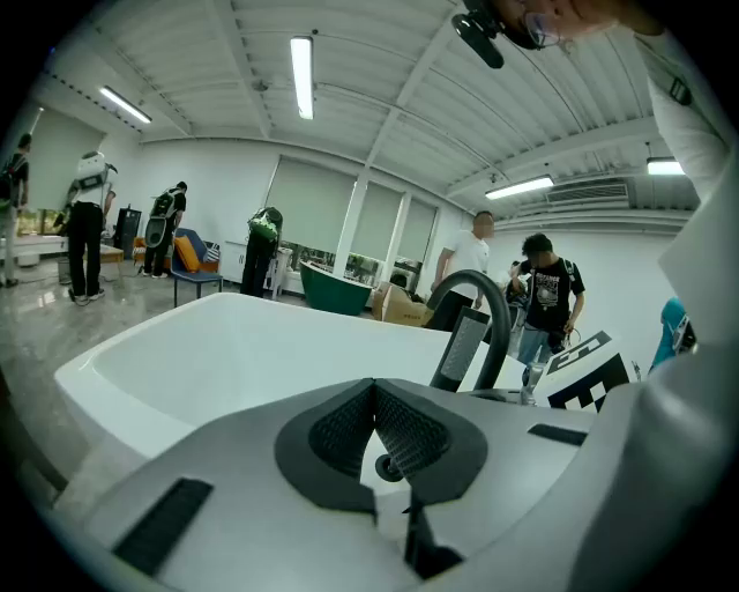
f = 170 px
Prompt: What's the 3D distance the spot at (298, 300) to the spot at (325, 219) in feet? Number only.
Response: 5.2

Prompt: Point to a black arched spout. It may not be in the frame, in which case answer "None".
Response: (491, 295)

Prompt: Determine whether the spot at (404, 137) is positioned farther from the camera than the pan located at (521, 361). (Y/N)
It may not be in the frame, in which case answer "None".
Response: None

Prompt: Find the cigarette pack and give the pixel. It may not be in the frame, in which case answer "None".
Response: None

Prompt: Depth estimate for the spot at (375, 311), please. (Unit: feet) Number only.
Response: 9.9

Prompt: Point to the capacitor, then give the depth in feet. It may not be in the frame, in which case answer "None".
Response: None

